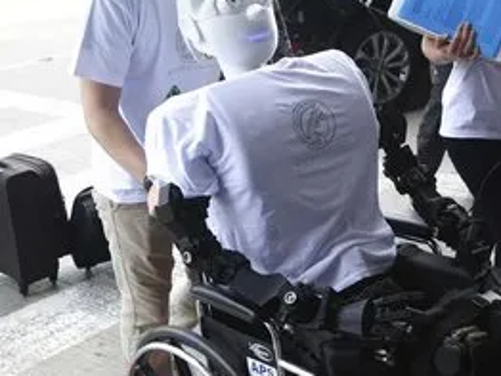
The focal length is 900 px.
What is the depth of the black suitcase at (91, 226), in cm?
396.1
